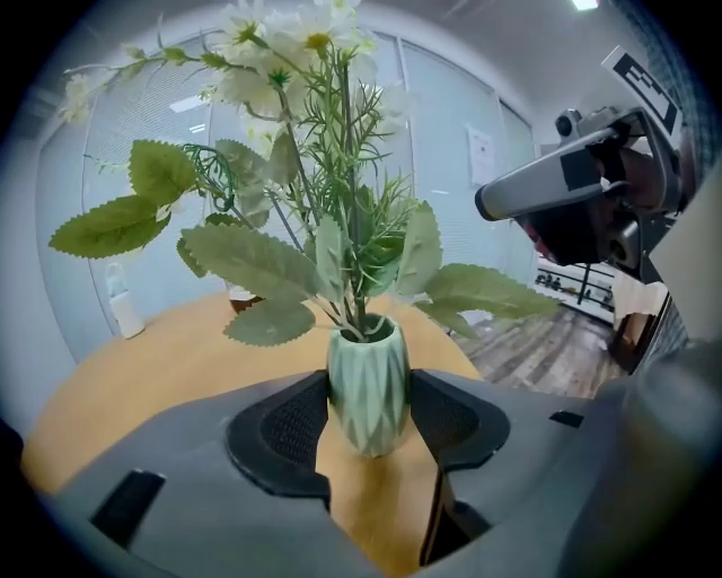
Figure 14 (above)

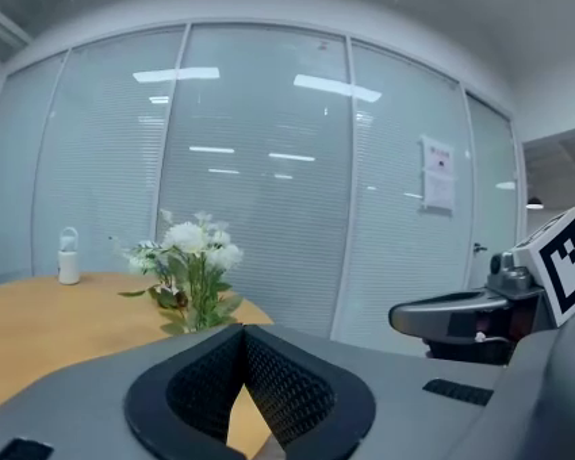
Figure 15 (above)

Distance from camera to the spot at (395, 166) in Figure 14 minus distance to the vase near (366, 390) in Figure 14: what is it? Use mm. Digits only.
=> 744
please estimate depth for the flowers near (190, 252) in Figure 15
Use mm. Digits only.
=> 249
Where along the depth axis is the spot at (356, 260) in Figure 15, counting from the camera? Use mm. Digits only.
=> 1191
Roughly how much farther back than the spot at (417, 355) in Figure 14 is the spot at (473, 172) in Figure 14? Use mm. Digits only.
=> 773
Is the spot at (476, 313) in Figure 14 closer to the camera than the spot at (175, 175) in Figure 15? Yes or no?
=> no
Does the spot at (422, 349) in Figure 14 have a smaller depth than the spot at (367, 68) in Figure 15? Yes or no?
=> yes
